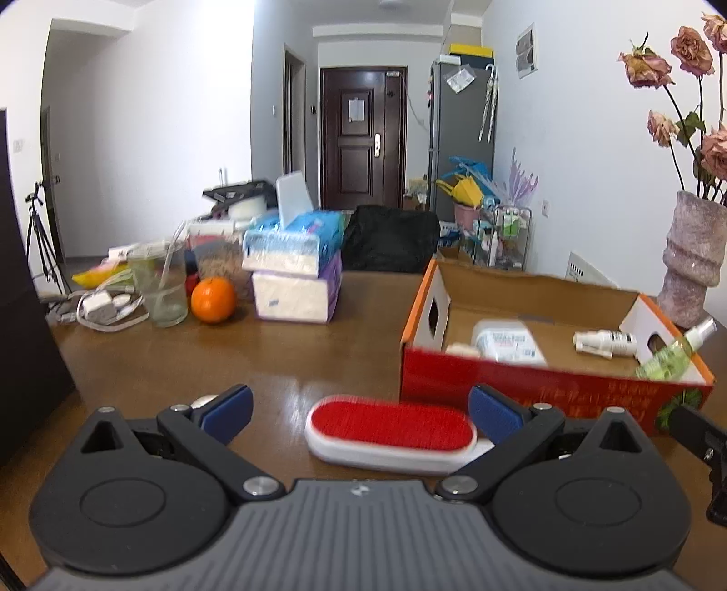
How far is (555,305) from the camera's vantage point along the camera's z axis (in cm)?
43.0

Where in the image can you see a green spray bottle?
(672, 352)

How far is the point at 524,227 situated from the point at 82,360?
6.886 ft

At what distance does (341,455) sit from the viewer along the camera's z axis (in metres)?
0.232

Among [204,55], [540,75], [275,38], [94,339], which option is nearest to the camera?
[94,339]

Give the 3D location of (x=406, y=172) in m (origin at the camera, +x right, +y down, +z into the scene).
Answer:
(0.613, -1.800, 4.416)

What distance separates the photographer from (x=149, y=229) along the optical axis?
2.731 metres

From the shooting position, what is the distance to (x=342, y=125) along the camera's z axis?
4.218 meters

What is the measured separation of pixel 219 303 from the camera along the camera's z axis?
0.419 meters

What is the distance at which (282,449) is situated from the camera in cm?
25.2

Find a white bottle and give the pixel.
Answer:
[604,338]

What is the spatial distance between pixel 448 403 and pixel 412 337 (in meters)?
0.066

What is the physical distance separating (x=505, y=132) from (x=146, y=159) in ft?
10.143

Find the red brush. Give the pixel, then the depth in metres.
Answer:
(390, 432), 0.237 metres

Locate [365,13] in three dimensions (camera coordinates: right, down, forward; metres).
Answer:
(0.039, -3.462, 2.969)

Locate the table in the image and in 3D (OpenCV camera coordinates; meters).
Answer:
(318, 354), at (-0.049, 0.058, 0.378)

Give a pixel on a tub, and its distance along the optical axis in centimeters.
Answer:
(506, 341), 31.9 centimeters

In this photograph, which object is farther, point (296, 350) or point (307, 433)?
point (296, 350)

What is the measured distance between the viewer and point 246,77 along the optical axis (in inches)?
83.22

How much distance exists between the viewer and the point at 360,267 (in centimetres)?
166.1

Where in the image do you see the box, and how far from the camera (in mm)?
(536, 377), 241 mm

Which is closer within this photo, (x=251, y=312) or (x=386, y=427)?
(x=386, y=427)

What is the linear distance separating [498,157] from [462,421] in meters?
2.821
